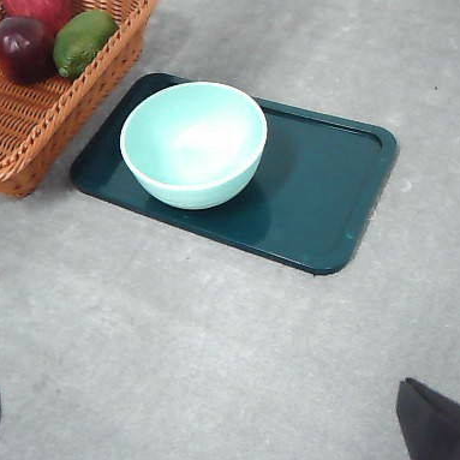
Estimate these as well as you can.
[request] When packing a bag, which of the teal bowl located at (192,142) or the red apple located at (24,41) is the bulkier item to fit in?
[reply] The teal bowl.
[request] If someone claimed the teal bowl located at (192,142) is smaller than the red apple, would they be in error?
[reply] Yes.
[request] Tapping the red apple on its left edge sends it which way, toward the centre or away from the centre of the image?
[reply] Toward the centre.
[request] Which half, top or bottom, does the red apple occupy after the frame is given a three-quarter turn anticlockwise?
[reply] Top.
